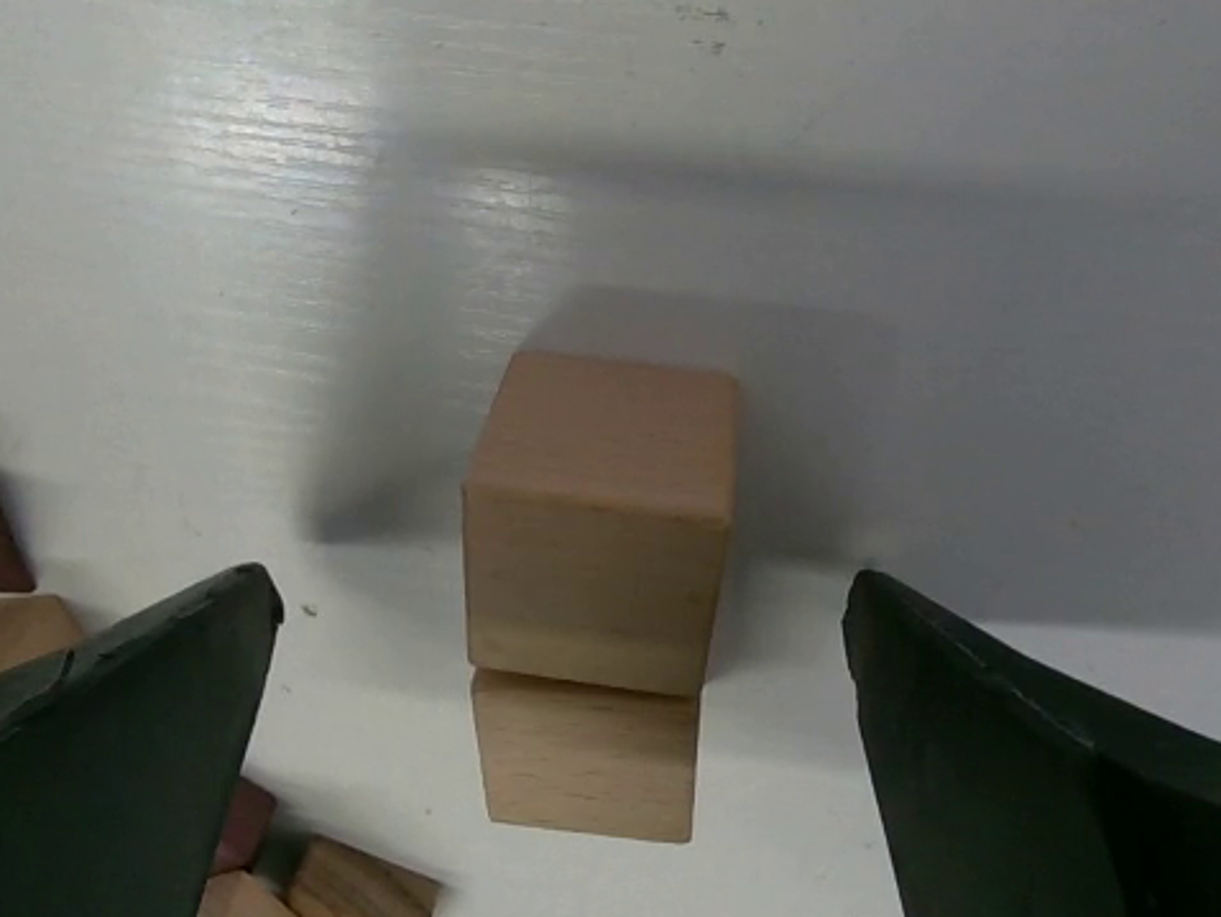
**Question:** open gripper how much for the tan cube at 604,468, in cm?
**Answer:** roughly 2.9cm

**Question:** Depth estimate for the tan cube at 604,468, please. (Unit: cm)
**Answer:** Maybe 11.4cm.

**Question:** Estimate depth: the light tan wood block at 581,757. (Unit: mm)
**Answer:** Roughly 133mm from the viewpoint.

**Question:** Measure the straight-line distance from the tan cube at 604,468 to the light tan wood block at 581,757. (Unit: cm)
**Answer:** About 4.3cm apart.

